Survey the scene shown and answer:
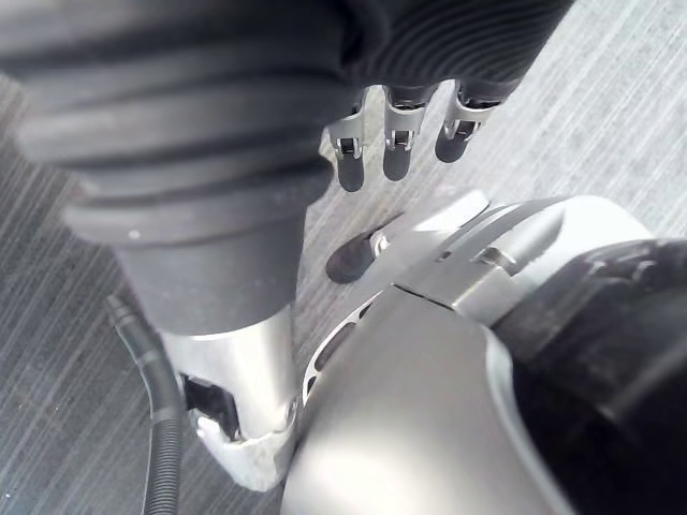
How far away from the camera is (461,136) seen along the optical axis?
0.533 ft

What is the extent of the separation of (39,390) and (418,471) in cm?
86.1

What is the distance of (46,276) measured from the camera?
0.650 m

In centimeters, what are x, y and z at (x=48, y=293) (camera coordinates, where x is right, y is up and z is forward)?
(-58.2, -4.8, 64.8)

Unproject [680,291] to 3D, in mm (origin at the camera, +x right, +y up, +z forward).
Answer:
(94, -6, 87)

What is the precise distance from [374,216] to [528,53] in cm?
52.0

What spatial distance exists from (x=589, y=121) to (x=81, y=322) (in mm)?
1014

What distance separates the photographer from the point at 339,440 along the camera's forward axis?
0.101m

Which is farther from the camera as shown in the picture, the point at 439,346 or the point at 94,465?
the point at 94,465

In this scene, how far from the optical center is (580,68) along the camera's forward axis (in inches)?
21.68

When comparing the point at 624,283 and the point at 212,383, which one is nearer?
the point at 212,383

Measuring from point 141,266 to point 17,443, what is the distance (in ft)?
3.157

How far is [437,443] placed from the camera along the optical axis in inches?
3.35

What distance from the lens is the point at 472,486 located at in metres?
0.074

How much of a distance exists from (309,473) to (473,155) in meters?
0.601

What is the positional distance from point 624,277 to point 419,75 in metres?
0.091

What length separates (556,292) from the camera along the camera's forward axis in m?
0.112

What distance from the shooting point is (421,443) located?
87 millimetres

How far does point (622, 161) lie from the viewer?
559mm

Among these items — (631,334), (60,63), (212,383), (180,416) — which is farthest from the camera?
(180,416)

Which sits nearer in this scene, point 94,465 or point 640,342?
point 640,342

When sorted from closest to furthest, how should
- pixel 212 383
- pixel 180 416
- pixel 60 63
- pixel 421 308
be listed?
pixel 60 63 → pixel 212 383 → pixel 421 308 → pixel 180 416

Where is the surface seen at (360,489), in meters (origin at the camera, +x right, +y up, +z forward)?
(0.007, -0.059, 0.086)
